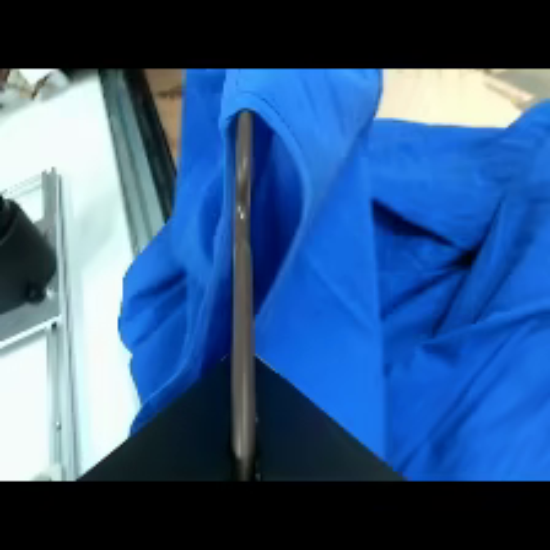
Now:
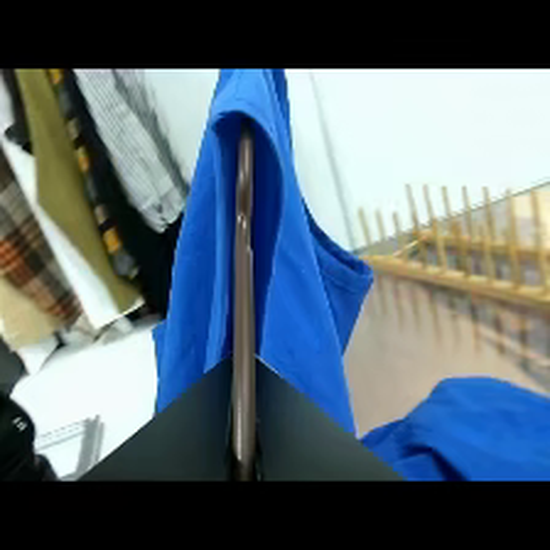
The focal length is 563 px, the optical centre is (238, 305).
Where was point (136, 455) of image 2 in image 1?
on the gripper
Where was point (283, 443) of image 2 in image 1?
on the gripper
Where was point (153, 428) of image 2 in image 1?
on the gripper
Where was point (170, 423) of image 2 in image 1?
on the gripper
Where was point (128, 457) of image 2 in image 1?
on the gripper
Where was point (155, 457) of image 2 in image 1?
on the gripper
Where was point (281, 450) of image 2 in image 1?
on the gripper
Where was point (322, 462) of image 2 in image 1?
on the gripper
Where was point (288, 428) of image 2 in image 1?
on the gripper
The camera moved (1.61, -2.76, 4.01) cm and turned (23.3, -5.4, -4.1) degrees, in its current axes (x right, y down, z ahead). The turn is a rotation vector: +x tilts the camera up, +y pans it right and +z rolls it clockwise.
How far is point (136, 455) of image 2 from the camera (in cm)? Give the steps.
Match in image 1: it moves with the camera, so can't triangulate
Depth: about 11.1 cm
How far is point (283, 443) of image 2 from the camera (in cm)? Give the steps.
Match in image 1: it moves with the camera, so can't triangulate
Depth: about 10.8 cm
